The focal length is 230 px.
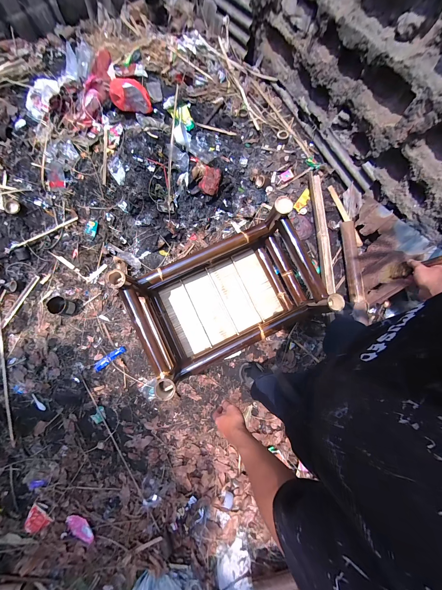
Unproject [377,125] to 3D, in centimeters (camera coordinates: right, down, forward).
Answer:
(79.1, -85.5, 116.2)

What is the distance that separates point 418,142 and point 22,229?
7.220 feet

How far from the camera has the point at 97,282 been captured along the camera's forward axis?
1392 mm

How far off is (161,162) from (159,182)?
11.2 centimetres

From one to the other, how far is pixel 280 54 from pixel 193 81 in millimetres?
610

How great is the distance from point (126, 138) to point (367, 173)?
4.554 feet

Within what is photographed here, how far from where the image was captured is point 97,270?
4.549 ft

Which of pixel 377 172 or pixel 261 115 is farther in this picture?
pixel 261 115

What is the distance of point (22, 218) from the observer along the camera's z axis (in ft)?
4.738

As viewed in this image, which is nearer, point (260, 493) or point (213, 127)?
point (260, 493)

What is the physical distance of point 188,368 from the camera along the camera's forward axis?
3.491 feet

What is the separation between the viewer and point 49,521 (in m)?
1.311

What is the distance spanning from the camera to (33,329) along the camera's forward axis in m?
1.331

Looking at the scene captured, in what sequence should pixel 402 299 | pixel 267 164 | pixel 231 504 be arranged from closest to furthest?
pixel 231 504 → pixel 402 299 → pixel 267 164

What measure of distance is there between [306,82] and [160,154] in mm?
1035

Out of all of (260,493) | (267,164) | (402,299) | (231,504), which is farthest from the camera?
(267,164)

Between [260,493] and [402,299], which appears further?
[402,299]

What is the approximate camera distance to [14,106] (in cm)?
164.8

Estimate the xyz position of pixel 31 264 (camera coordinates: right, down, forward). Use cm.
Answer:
(-115.8, -18.8, 140.7)

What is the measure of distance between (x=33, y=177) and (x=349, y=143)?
6.405 feet

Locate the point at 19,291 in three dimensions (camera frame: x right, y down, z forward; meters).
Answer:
(-1.214, -0.020, 1.384)

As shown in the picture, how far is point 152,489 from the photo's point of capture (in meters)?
1.288

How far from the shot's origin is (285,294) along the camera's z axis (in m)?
1.349
